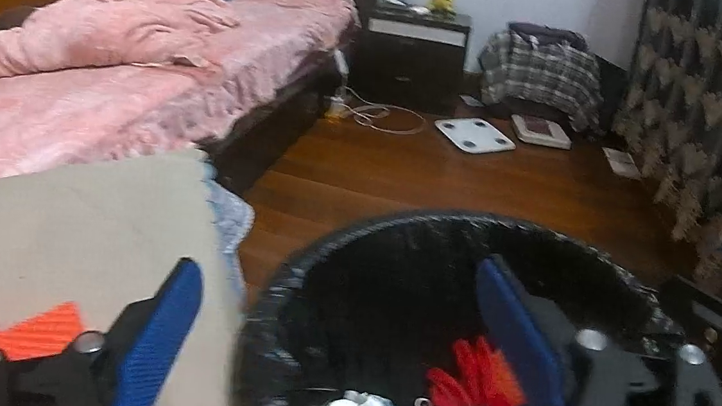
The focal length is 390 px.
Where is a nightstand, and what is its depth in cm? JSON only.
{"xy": [408, 58], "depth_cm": 182.9}
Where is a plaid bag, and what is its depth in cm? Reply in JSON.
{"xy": [554, 75], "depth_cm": 171.2}
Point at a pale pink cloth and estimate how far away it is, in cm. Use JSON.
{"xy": [34, 122], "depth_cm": 64.1}
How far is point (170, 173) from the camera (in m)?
0.441
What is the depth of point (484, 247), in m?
0.366
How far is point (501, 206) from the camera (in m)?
1.269
